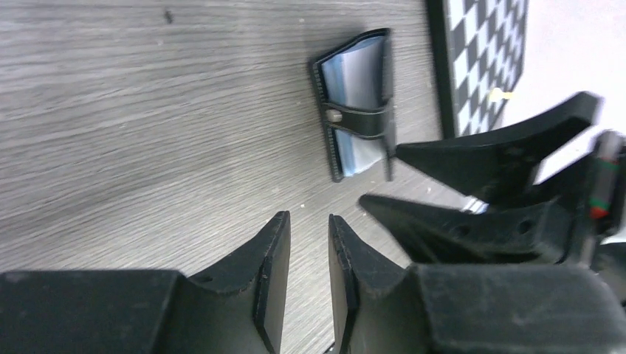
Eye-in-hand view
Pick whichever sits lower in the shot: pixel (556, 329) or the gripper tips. In the shot, pixel (556, 329) appears lower than the gripper tips.
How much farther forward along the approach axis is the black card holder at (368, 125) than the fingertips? The approach-axis offset between the TCP and the black card holder is 9.2 cm.
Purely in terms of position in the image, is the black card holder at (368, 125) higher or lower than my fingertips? In the image, the black card holder at (368, 125) appears higher than the fingertips.
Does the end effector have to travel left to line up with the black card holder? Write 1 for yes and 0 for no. 0
